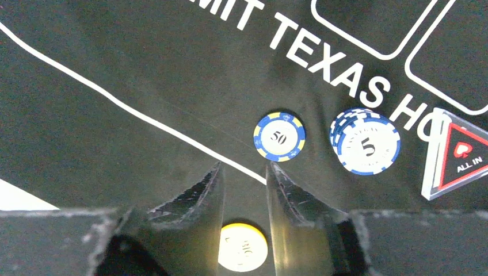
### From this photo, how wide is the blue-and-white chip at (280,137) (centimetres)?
Approximately 4.0 centimeters.

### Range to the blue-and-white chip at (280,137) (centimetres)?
Approximately 19.4 centimeters.

